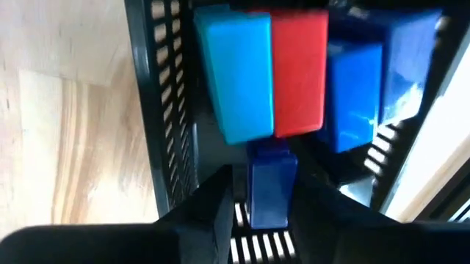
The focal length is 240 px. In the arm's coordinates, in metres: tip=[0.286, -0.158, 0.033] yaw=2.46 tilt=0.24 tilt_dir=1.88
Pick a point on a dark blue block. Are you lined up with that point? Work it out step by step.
Dark blue block: pixel (272, 182)
Spot straight below the gripper: (263, 172)
Gap right in the image ~ -0.003 m
Gap up in the image ~ 0.010 m (measured parallel to the ground, though from here the point appears below the landing spot)
Image right, in the arm's axes = (cos(yaw), sin(yaw)) = (cos(2.46), sin(2.46)) = (-0.777, 0.630)
Image up, in the arm's axes = (-sin(yaw), cos(yaw)) = (-0.630, -0.777)
Move = gap right * image right + gap up * image up = -0.003 * (-0.777, 0.630) + 0.010 * (-0.630, -0.777) = (-0.004, -0.010) m
Goal = tip + move = (0.286, -0.158) + (-0.004, -0.010) = (0.282, -0.168) m
Distance to move = sqrt((-0.004)**2 + (-0.010)**2) = 0.011 m
Lined up (within 0.02 m)? 0.011 < 0.02, so yes
